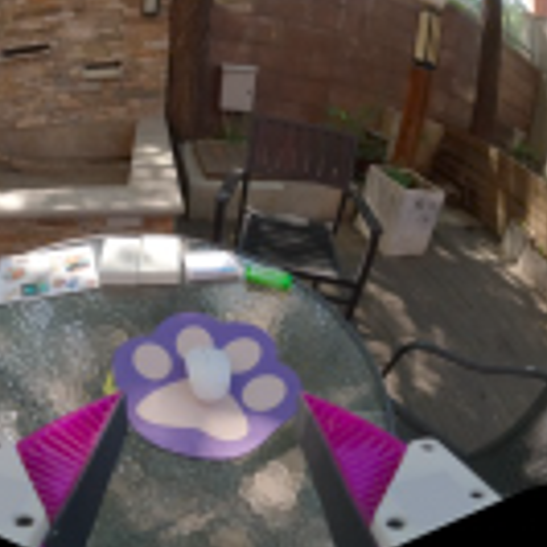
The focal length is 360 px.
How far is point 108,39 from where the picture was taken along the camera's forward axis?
2331 millimetres

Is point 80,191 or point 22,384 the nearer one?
point 22,384

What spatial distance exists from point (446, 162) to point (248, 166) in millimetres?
3499

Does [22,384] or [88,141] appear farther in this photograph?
[88,141]

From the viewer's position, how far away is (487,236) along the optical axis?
10.964ft

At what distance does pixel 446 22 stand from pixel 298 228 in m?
4.011

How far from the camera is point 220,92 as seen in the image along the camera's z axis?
311.9 centimetres

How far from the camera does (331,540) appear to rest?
33.5 cm

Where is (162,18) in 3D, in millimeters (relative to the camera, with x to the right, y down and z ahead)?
(-839, -2173, 2379)

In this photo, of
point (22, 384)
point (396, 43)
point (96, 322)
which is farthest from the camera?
point (396, 43)

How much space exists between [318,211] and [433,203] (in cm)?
91.1

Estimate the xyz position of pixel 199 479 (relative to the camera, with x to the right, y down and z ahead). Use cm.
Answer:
(-7.9, 24.9, 37.7)

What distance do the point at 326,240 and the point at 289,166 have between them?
0.367 meters

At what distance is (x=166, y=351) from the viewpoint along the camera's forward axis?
52.5 cm

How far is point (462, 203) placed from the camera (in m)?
3.836

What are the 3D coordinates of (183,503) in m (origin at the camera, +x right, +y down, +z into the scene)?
(-0.092, 0.269, 0.345)

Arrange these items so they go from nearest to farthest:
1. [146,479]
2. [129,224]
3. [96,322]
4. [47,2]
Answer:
[146,479] < [96,322] < [129,224] < [47,2]

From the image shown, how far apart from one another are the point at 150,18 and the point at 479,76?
11.910ft

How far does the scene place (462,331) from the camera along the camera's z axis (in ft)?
6.411

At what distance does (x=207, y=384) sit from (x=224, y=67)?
10.290 ft

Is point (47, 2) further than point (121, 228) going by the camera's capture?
Yes

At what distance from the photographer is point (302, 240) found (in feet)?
5.071

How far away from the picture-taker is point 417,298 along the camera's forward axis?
7.017 ft
